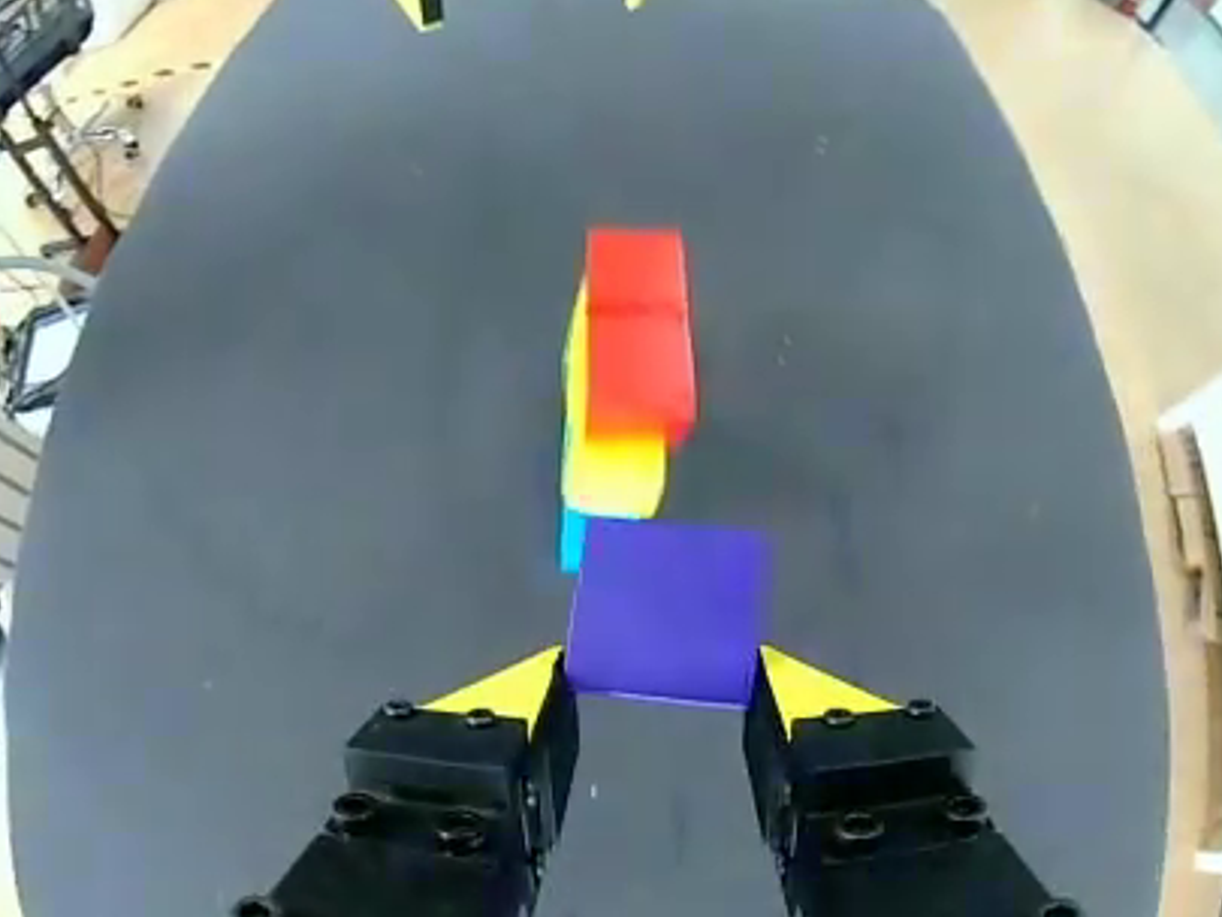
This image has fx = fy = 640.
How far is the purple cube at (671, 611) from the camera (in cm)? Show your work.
Actual span ≈ 3.0 cm
Opposite edges: (574, 601), (760, 622)
Apparent span = sqrt((760 - 574)^2 + (622 - 601)^2) = 187 px
Depth = focal length * actual span / apparent span = 640 * 3.0 / 187 = 10.3 cm
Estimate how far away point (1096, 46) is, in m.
2.261
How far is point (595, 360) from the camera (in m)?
0.180
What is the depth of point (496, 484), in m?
0.280
